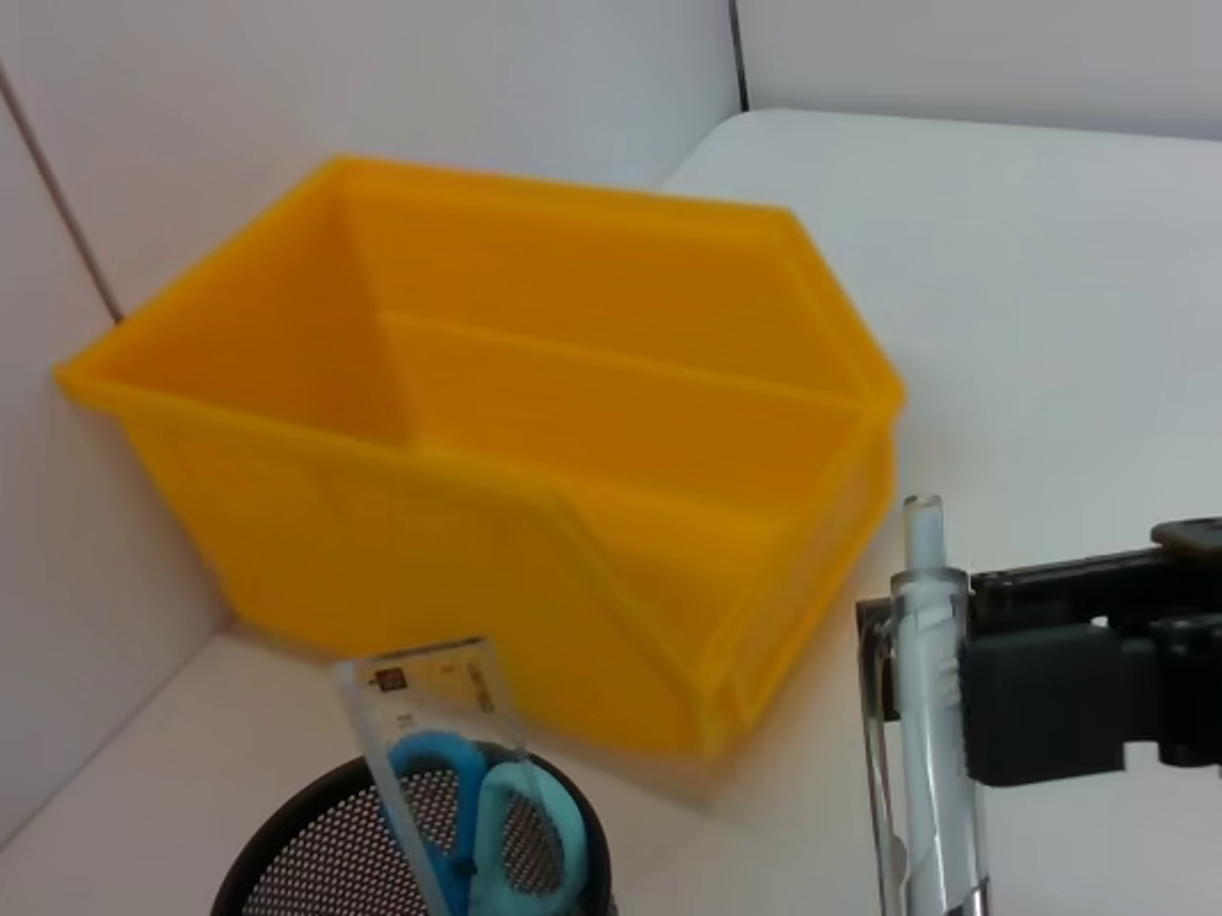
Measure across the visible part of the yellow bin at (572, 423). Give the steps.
Real size: about 24.6 cm
Edges: (93, 406), (886, 501)
Size in pixels = sqrt((886 - 93)^2 + (501 - 406)^2) = 799 px
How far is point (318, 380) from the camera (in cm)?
50.2
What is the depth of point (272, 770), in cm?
45.2
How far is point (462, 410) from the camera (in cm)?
53.4
